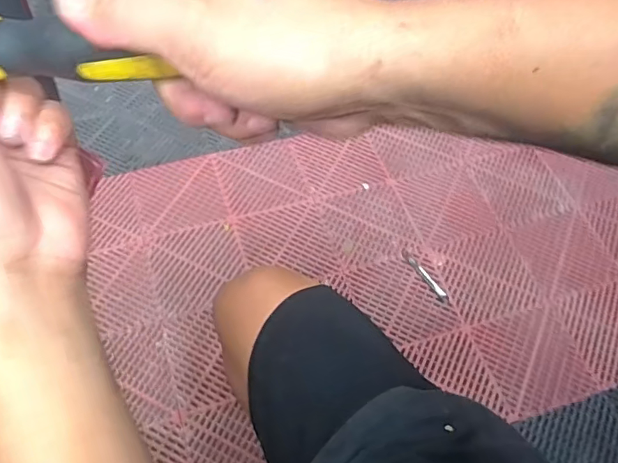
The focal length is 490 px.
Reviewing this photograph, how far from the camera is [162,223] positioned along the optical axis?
110.7 centimetres

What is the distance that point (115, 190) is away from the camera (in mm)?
1152

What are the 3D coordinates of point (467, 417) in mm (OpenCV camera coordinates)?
(176, 208, 536)

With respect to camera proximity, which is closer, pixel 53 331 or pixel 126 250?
pixel 53 331

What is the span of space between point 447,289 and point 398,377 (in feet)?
1.67

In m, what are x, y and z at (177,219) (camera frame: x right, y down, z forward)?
(-0.303, -0.027, 1.118)

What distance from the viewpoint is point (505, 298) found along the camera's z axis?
3.523 ft

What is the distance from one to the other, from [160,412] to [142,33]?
0.85 meters

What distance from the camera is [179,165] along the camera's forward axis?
3.920 feet

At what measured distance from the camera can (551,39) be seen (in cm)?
19.6

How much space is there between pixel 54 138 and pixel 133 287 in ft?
2.68

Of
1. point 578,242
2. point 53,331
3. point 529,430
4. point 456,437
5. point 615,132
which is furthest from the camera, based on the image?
point 578,242

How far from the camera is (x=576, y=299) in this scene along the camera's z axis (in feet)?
3.58

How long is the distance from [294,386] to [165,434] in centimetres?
45.6

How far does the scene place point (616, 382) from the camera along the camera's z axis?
1.00 m

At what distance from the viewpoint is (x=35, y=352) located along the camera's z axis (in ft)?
0.75

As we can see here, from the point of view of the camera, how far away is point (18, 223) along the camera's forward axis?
226 mm

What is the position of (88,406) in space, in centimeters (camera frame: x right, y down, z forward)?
(-11.6, 9.2, 24.6)

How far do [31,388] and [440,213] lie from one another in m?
1.06

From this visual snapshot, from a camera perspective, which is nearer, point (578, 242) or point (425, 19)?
point (425, 19)

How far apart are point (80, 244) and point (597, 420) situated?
41.89 inches

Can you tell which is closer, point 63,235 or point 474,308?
point 63,235

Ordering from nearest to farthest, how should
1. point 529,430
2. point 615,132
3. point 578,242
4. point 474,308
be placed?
point 615,132, point 529,430, point 474,308, point 578,242
